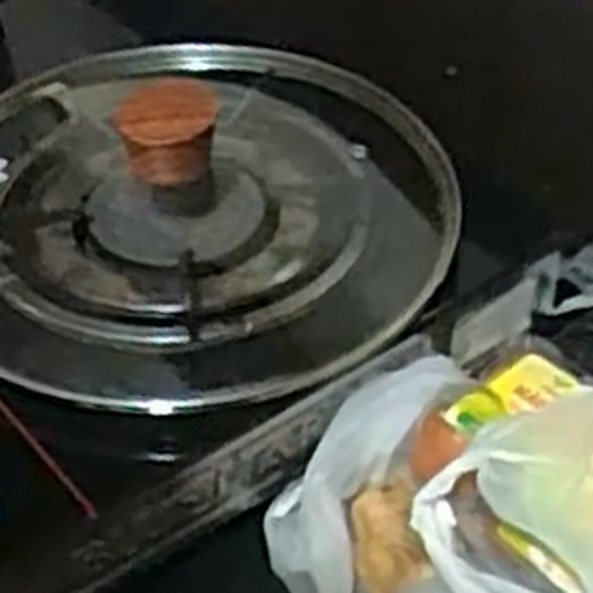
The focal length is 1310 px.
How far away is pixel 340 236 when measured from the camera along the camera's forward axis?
671 mm

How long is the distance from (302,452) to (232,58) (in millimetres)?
265

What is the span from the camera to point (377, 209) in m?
0.676

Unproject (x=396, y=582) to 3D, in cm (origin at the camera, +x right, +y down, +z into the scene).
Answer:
(4.5, 12.9, 60.7)

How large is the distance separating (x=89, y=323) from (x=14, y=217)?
81mm

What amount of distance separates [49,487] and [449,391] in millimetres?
190

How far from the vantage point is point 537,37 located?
0.756 m

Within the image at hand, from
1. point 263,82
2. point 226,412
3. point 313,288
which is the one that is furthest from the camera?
point 263,82

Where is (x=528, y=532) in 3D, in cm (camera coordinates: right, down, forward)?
(9.5, 9.7, 56.2)

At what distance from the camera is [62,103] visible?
0.767 metres

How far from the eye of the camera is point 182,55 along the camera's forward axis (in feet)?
2.575

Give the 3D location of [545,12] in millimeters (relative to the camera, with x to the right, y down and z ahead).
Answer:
(138, -158, 739)

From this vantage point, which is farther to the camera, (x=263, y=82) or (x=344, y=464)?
(x=263, y=82)

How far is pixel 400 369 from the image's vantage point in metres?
0.643

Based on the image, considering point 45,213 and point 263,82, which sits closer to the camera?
point 45,213

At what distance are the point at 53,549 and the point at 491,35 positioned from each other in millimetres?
404

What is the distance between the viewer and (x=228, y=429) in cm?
58.8

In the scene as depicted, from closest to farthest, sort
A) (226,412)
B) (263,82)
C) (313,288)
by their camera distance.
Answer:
(226,412) < (313,288) < (263,82)

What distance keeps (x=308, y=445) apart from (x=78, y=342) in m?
0.120

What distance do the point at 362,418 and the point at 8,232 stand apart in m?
0.209

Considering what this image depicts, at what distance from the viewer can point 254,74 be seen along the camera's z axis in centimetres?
77.2

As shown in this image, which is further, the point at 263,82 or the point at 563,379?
the point at 263,82

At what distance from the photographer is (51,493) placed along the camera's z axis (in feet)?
1.837
